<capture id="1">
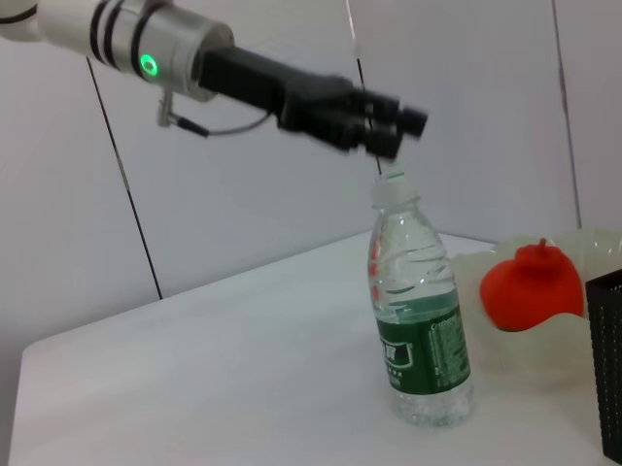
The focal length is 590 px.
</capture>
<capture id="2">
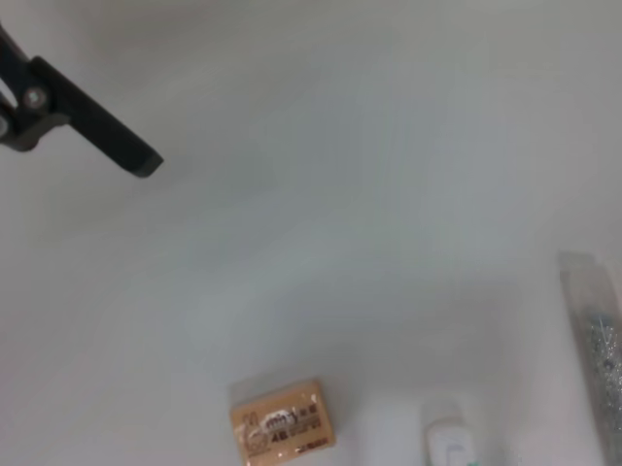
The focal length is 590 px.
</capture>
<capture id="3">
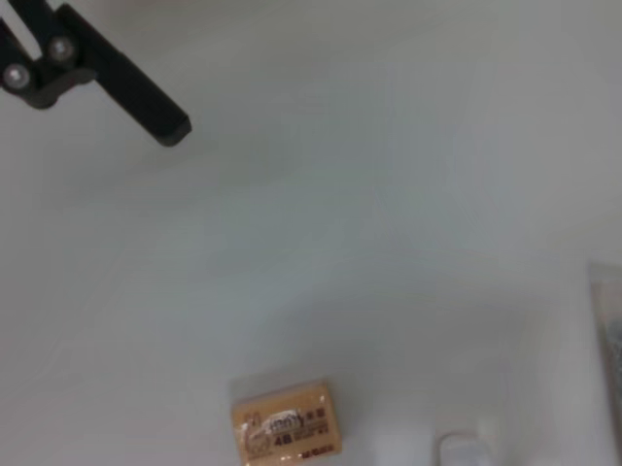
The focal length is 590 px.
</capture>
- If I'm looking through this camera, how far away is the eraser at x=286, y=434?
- 7.3 inches
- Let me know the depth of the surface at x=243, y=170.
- 8.2 inches
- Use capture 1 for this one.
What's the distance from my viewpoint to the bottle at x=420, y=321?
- 15.6 inches
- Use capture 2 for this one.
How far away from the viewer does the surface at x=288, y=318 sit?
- 8.5 inches
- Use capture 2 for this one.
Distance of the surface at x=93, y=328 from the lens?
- 8.4 inches
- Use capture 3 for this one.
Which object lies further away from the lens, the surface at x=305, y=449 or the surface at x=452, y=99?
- The surface at x=452, y=99
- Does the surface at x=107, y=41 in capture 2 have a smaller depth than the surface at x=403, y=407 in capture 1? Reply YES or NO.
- YES
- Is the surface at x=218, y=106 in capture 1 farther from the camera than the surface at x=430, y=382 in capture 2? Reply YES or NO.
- YES
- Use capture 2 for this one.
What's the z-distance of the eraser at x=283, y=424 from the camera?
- 7.8 inches
